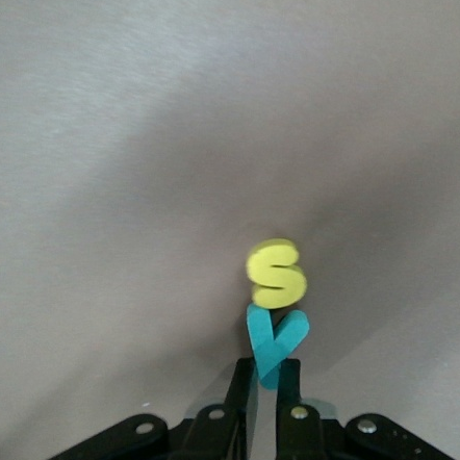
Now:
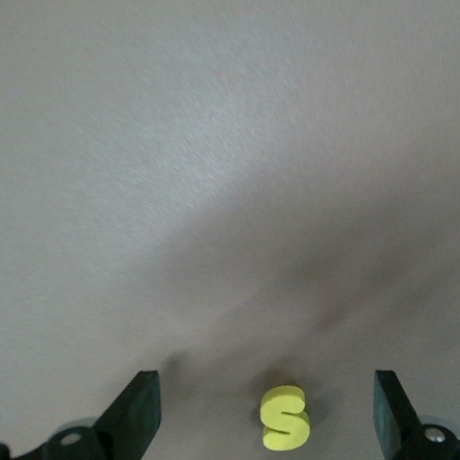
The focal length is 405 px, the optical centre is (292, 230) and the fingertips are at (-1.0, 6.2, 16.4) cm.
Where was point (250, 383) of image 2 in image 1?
[231, 239]
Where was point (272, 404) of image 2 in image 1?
[260, 257]
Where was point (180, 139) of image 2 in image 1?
out of view
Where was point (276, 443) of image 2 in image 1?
[269, 301]
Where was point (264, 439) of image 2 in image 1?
[256, 298]
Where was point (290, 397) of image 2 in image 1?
[280, 247]
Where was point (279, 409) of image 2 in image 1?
[268, 262]
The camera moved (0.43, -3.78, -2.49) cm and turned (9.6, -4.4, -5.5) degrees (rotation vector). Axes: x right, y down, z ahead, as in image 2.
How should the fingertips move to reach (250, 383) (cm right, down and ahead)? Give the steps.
Same point in image 1: (231, 239)
Lens distortion: small
Corrected for the turn = (231, 239) rotated by (-9.6, 4.4, 5.5) degrees = (258, 303)
Parallax in y = 303 − 383 = -80 px
Pixels from centre = 303 − 230 = 73 px
Depth = (focal length × move down − pixels from centre × move ahead) ÷ parallax = (405 × (-3.78) − 73 × (-2.49)) ÷ (-80) = (-1530.9 − (-181.77)) ÷ (-80) = -1349.13 ÷ (-80) = 16.9 cm
Right of the camera = (x − centre x) × depth ÷ focal length = (250 − 292) × 16.9 ÷ 405 = -1.8 cm
Down from the camera = (y − centre y) × depth ÷ focal length = (383 − 230) × 16.9 ÷ 405 = 6.4 cm
Offset = (right, down, depth) − fingertips = (-1.8, 6.4, 16.9) − (-1.0, 6.2, 16.4) = (-0.8, 0.2, 0.5) cm
Between the fingers? yes
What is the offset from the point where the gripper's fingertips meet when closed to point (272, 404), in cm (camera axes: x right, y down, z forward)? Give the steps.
Same point in image 1: (260, 257)
Lens distortion: small
Corrected for the turn = (260, 257) rotated by (-9.6, 4.4, 5.5) degrees = (285, 325)
Parallax in y = 325 − 404 = -79 px
Pixels from centre = 325 − 230 = 95 px
Depth = (focal length × move down − pixels from centre × move ahead) ÷ parallax = (405 × (-3.78) − 95 × (-2.49)) ÷ (-79) = (-1530.9 − (-236.55)) ÷ (-79) = -1294.35 ÷ (-79) = 16.4 cm
Right of the camera = (x − centre x) × depth ÷ focal length = (272 − 292) × 16.4 ÷ 405 = -0.8 cm
Down from the camera = (y − centre y) × depth ÷ focal length = (404 − 230) × 16.4 ÷ 405 = 7.0 cm
Offset = (right, down, depth) − fingertips = (-0.8, 7.0, 16.4) − (-1.0, 6.2, 16.4) = (0.2, 0.8, 0.0) cm
Between the fingers? yes
